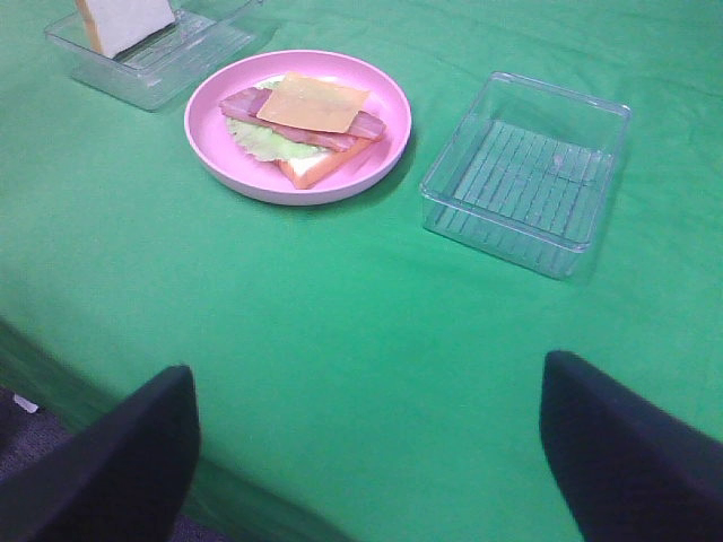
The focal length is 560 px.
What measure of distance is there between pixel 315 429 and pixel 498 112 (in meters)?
0.371

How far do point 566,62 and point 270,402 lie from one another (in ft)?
1.647

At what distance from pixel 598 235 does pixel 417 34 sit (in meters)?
0.336

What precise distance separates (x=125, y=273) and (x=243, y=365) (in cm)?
12.3

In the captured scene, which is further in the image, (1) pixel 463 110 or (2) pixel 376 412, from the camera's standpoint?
(1) pixel 463 110

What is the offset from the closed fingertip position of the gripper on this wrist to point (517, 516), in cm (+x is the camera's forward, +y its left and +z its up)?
(20.8, -8.9, -12.2)

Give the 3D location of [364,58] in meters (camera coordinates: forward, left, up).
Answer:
(0.632, -0.002, 0.214)

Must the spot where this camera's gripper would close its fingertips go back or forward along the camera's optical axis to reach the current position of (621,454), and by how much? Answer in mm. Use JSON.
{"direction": "back", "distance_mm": 31}

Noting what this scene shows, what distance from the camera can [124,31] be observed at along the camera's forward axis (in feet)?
1.978

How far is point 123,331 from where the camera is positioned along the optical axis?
398 mm

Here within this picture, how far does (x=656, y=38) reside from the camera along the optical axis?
26.64 inches

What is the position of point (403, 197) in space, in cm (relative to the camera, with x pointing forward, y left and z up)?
(49.1, -3.6, 4.7)

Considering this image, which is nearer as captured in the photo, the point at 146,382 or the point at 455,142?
the point at 146,382

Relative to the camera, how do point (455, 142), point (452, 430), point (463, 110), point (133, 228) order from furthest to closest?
point (463, 110), point (455, 142), point (133, 228), point (452, 430)

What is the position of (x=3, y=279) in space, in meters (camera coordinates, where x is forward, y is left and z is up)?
(0.422, 0.265, -0.022)

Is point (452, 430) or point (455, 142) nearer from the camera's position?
point (452, 430)

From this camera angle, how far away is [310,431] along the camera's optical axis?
356mm

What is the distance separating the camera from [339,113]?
511mm

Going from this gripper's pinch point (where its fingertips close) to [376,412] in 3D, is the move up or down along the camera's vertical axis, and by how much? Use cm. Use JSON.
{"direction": "down", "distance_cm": 7.4}

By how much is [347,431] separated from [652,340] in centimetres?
22.9

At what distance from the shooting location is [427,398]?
37.3cm

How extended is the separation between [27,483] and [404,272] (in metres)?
0.372

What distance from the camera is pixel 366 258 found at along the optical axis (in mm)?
446

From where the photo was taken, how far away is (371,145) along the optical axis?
0.523 m

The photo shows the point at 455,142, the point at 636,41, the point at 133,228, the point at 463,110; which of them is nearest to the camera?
the point at 133,228

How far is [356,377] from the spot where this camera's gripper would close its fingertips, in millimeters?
266

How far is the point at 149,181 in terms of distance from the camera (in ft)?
1.610
